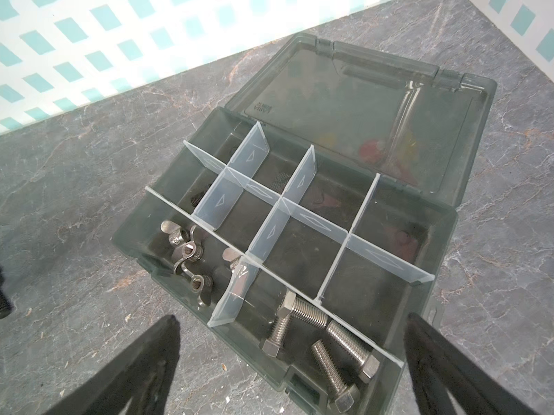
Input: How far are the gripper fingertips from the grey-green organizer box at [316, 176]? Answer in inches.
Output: Something like 8.5 in.
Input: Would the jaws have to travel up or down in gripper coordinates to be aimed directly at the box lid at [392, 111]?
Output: In gripper coordinates, the vertical direction toward the box lid at [392, 111] is up.
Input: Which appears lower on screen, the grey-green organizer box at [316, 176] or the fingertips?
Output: In the picture, the fingertips appear lower than the grey-green organizer box at [316, 176].
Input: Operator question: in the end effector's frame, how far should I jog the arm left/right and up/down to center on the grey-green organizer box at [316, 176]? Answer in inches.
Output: Move the gripper 1.4 in to the right and 0.8 in down.
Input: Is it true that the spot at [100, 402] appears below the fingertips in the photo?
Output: Yes.
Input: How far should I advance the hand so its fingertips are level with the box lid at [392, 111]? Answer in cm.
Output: 26.8 cm along the approach axis.
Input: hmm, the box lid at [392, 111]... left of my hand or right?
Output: Looks like right.
